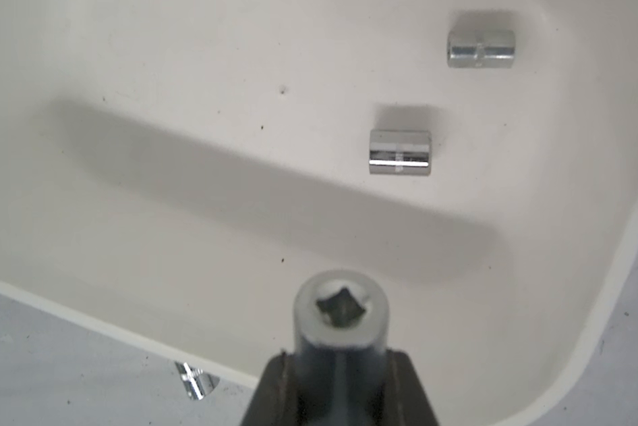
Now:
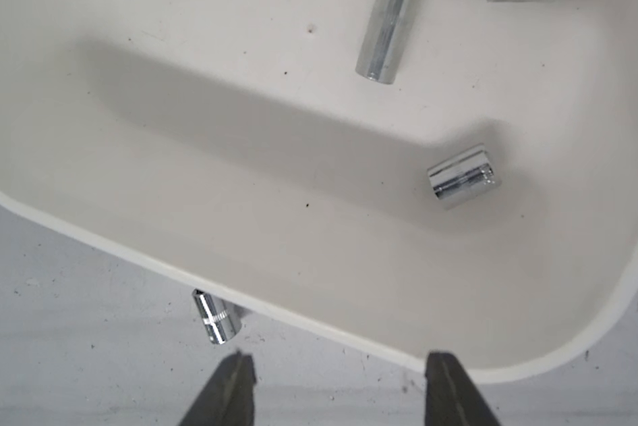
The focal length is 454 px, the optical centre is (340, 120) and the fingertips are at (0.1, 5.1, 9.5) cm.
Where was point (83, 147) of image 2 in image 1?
[55, 210]
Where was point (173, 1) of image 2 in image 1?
[147, 63]
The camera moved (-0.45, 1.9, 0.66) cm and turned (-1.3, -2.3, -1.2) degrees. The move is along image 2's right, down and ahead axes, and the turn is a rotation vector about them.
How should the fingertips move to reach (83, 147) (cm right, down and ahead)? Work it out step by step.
Same point in image 1: (55, 210)
Lens distortion: small, but non-square pixels can throw off triangulation
Depth ≈ 20.1 cm
Right of the camera = (x − centre x) × depth ÷ focal length = (83 − 340) × 20.1 ÷ 454 = -11.4 cm
Down from the camera = (y − centre y) × depth ÷ focal length = (147 − 120) × 20.1 ÷ 454 = 1.2 cm
From the fingertips = (right, down, depth) − fingertips = (-11.4, 1.2, 20.1) − (0.1, 5.1, 9.5) = (-11.5, -3.9, 10.6) cm
Between the fingers? no
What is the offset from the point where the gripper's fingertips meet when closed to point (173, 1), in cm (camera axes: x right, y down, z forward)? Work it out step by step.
Same point in image 1: (147, 63)
Lens distortion: small, but non-square pixels can throw off triangulation
Depth ≈ 20.5 cm
Right of the camera ≈ -7.5 cm
Down from the camera ≈ -5.0 cm
From the fingertips = (right, down, depth) − fingertips = (-7.5, -5.0, 20.5) − (0.1, 5.1, 9.5) = (-7.6, -10.1, 11.0) cm
Between the fingers? no
